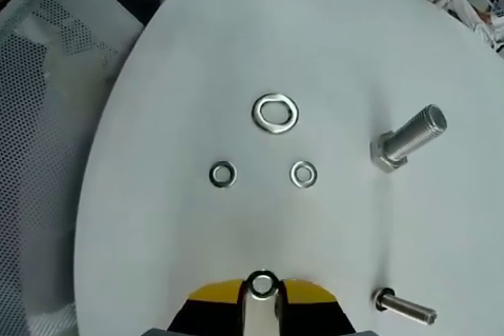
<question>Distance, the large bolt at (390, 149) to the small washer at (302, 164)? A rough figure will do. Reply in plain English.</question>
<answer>Around 67 mm, point to point.</answer>
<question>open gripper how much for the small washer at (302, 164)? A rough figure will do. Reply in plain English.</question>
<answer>Roughly 19 mm.</answer>
